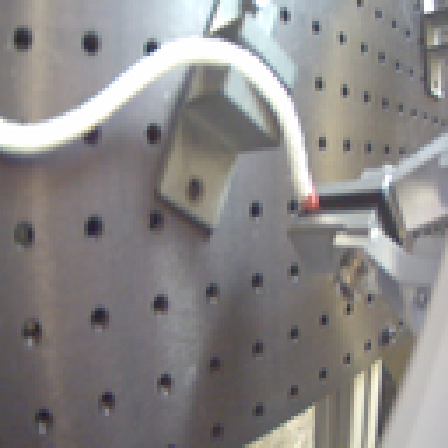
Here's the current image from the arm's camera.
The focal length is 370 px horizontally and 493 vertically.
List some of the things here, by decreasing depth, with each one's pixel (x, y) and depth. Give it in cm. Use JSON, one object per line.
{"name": "gray metal bracket", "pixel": [435, 19], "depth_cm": 28.4}
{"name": "gray metal bracket", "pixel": [222, 117], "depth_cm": 13.7}

